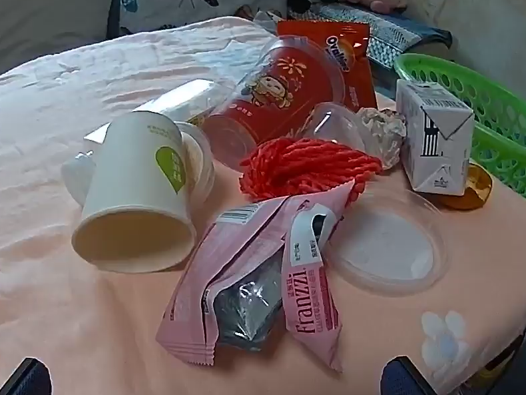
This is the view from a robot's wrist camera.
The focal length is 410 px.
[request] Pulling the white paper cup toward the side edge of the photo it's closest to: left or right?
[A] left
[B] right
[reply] A
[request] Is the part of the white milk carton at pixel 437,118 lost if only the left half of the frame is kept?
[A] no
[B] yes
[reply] B
